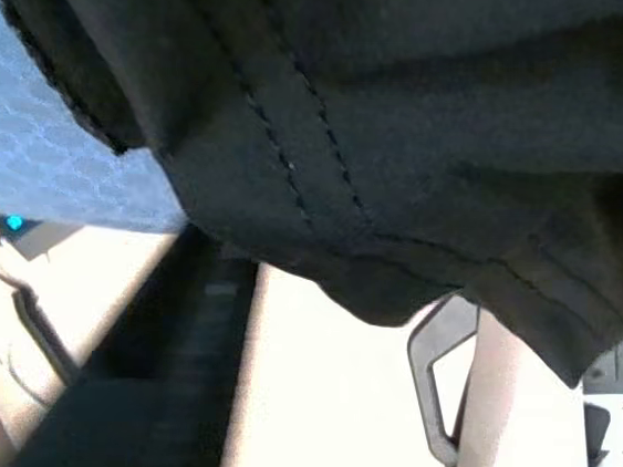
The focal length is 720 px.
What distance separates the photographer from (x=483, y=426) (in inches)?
21.77

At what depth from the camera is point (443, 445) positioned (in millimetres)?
615

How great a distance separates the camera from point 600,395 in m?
0.529

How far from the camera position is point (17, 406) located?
1.210m

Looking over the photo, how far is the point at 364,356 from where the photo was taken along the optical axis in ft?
2.933

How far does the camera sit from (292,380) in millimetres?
961

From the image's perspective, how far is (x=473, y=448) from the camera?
57.5cm

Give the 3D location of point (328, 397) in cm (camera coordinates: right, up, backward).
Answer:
(2.5, -21.2, -95.5)

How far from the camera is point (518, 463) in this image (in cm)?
54.5

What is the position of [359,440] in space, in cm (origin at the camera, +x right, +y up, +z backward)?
(6.7, -27.7, -98.0)

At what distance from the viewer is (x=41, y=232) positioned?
892 millimetres
